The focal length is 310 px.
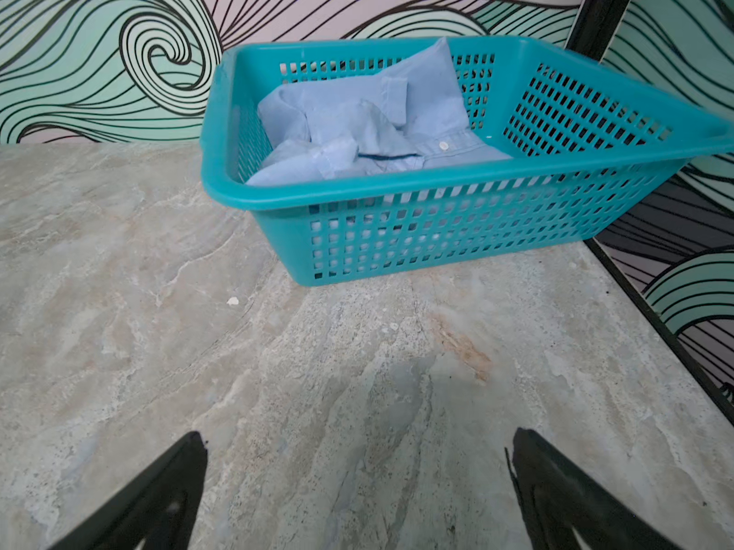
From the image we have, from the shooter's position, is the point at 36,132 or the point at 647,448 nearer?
the point at 647,448

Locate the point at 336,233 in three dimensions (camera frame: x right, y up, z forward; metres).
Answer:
(-0.020, 0.025, 0.195)

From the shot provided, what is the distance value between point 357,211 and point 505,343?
140 millimetres

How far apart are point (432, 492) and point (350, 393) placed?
6.5 centimetres

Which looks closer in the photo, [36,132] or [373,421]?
[373,421]

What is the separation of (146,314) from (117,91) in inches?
12.27

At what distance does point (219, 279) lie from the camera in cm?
24.6

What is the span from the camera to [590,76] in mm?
300

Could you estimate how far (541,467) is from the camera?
82 mm

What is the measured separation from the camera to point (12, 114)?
1.182ft

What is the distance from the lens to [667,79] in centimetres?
29.3

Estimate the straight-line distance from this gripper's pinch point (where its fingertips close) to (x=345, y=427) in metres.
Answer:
0.094

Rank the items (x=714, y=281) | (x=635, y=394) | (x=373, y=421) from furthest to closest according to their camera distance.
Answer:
1. (x=714, y=281)
2. (x=635, y=394)
3. (x=373, y=421)

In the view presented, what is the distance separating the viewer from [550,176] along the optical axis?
0.202 meters

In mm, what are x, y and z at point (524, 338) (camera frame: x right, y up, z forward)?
(114, -43, 231)

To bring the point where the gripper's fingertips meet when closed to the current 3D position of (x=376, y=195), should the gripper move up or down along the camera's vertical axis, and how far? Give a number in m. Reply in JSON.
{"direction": "up", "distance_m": 0.088}

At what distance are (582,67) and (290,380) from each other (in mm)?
376

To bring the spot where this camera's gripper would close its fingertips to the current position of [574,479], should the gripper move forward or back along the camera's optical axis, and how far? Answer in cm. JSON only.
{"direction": "back", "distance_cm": 2.1}

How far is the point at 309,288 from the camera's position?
0.248m

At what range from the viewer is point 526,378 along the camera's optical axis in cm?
21.1

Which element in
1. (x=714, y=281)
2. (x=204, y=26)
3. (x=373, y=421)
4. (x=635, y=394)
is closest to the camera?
(x=373, y=421)

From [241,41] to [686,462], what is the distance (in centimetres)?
51.0

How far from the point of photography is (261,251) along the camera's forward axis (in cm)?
27.0

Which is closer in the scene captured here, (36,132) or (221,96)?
(221,96)

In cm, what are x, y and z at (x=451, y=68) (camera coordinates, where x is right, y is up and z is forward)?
(9.4, 22.0, 35.2)

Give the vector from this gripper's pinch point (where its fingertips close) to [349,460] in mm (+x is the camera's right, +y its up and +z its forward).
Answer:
(-5, -46, 76)

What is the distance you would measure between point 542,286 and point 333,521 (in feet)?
0.733
